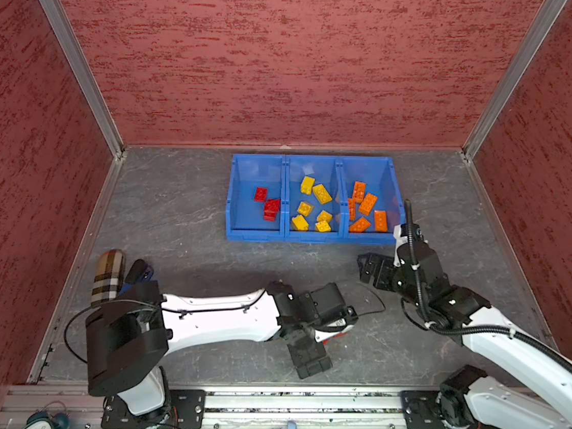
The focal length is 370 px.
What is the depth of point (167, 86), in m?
1.08
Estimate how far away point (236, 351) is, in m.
0.84
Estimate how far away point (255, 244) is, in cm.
101.1
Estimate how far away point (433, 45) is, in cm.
97.4
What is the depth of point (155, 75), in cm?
105.9
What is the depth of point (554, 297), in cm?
89.8
